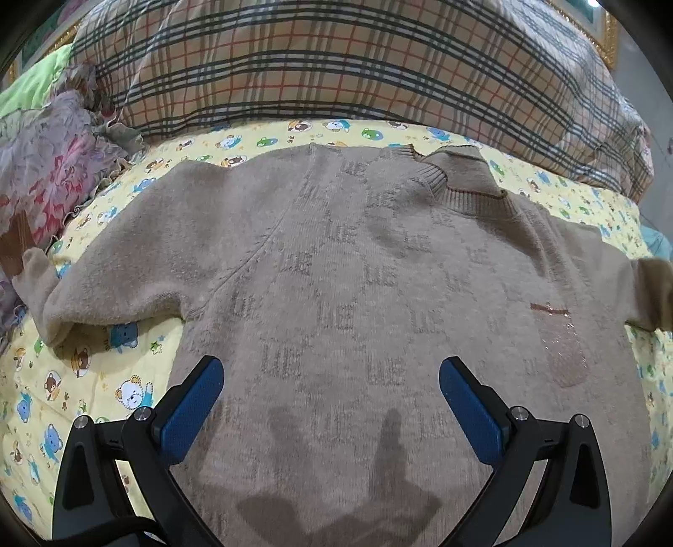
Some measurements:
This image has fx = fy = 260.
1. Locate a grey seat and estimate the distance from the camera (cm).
I don't see a grey seat.
2. Looking at this photo, what's the depth of the point at (396, 495)? (Unit: cm) Tell me briefly.
About 11 centimetres from the camera.
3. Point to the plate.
I don't see the plate anywhere in the frame.
4. Given 20 centimetres, is the point at (399, 147) nearer the camera than that? True or false?
False
5. How far away does the beige sweater seen at (336, 274) sit from the point where this was shot? (Unit: cm) Tell me briefly.
20 centimetres.
